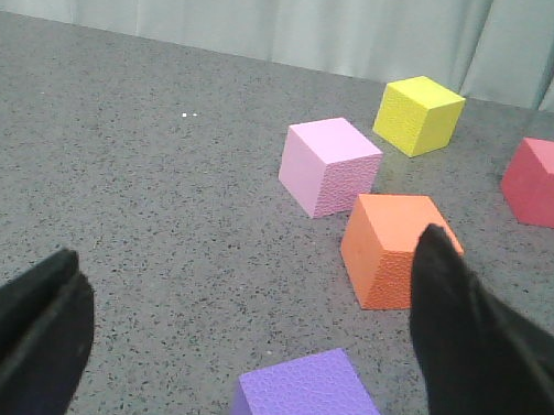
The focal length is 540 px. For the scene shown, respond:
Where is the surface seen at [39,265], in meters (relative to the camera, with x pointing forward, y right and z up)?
(0.089, -0.039, -0.010)

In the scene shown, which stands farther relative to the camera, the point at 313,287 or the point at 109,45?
the point at 109,45

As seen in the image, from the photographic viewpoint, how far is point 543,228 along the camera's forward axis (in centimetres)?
51.4

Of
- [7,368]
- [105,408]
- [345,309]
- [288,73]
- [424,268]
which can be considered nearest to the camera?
[7,368]

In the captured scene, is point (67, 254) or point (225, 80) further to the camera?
point (225, 80)

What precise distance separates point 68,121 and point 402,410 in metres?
0.391

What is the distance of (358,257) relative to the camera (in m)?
0.400

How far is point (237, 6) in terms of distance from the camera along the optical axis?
2.196 feet

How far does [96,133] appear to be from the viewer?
1.683 feet

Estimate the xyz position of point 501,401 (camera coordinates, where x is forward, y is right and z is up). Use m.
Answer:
(0.082, 0.033, -0.028)

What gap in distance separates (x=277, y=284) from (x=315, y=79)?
1.203 feet

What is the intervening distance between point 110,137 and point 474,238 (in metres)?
0.347

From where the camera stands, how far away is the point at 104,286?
14.66 inches

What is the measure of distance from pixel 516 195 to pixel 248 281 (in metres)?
0.285

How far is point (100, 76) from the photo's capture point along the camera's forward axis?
60.1cm

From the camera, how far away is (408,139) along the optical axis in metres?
0.568

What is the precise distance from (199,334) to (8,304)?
0.943ft

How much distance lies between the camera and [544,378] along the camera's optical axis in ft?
0.242

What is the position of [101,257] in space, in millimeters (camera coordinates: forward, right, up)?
(393, -127, -36)

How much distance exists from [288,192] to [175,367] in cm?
20.4

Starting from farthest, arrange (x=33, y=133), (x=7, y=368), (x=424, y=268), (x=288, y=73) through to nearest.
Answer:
(x=288, y=73) > (x=33, y=133) > (x=424, y=268) > (x=7, y=368)

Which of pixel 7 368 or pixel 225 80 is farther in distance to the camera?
pixel 225 80

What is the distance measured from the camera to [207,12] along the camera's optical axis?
26.69 inches
